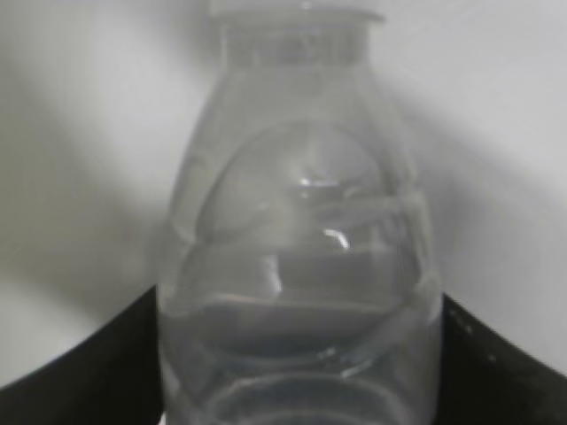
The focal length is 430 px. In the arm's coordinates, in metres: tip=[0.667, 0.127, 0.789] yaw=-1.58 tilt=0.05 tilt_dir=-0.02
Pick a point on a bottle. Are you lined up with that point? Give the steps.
Bottle: at (331, 248)
Spot straight below the gripper: (292, 295)
Error right in the picture ≈ 0.012 m
Error up in the picture ≈ 0.016 m
Picture right, in the arm's axes = (cos(yaw), sin(yaw)) = (cos(-1.58), sin(-1.58)) = (-0.009, -1.000)
Picture up, in the arm's axes = (-sin(yaw), cos(yaw)) = (1.000, -0.009)
Move = error right × picture right + error up × picture up = 0.012 × (-0.009, -1.000) + 0.016 × (1.000, -0.009) = (0.016, -0.012) m
Target = tip + move = (0.667, 0.127) + (0.016, -0.012) = (0.683, 0.115) m
Distance to move = √(0.016² + (-0.012)²) = 0.02000 m
Lined up (within 0.02 m)? 0.02000 ≥ 0.02, so no
